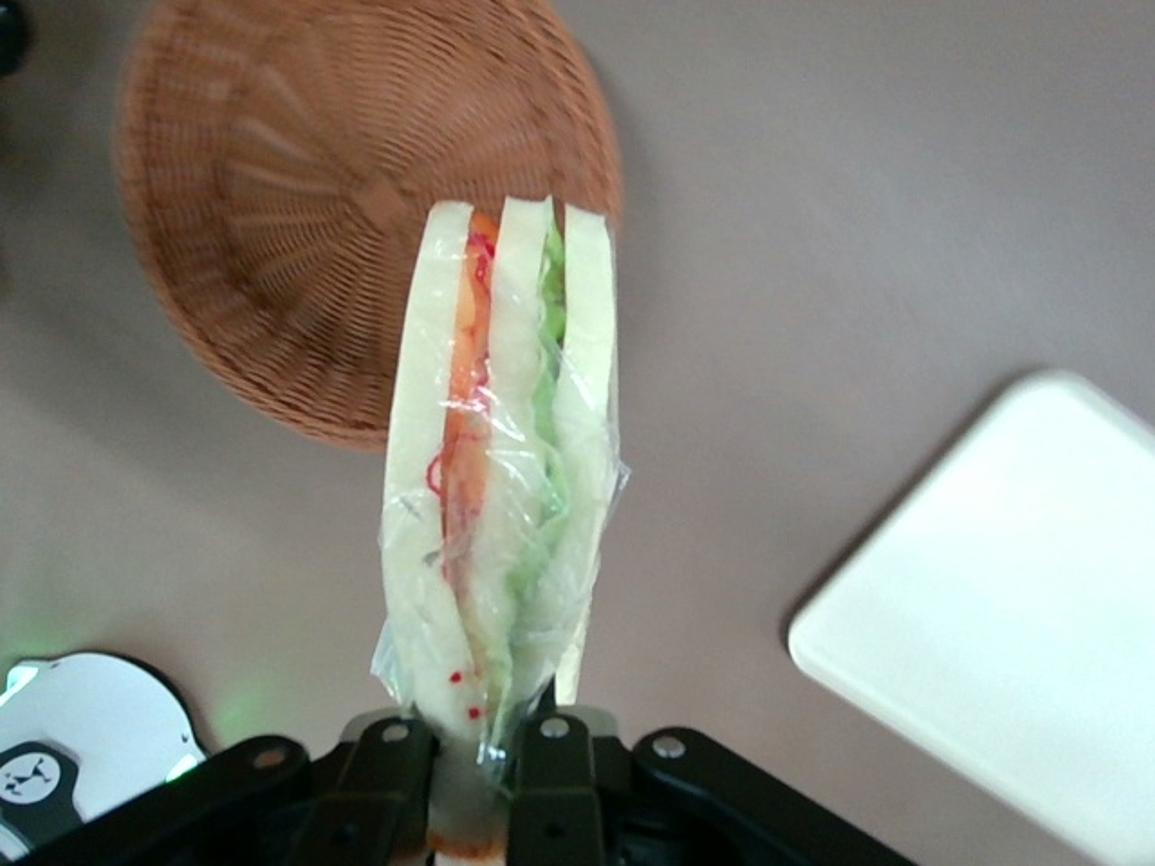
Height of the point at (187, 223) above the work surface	37 mm
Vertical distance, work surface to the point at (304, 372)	29 mm
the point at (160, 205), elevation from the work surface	48 mm
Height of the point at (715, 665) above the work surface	0 mm
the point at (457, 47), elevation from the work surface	17 mm
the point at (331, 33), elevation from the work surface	17 mm
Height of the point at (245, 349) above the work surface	42 mm
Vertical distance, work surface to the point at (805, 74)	0 mm
